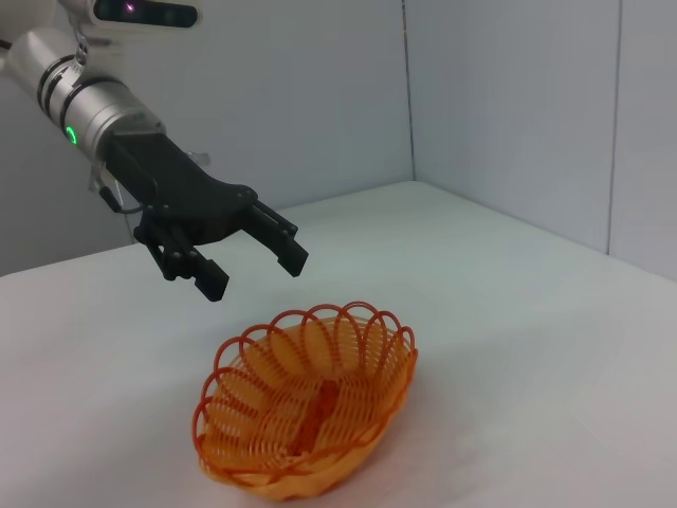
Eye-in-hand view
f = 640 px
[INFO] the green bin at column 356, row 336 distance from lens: Not found
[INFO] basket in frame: True
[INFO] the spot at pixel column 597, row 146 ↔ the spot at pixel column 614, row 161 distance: 0.026 m
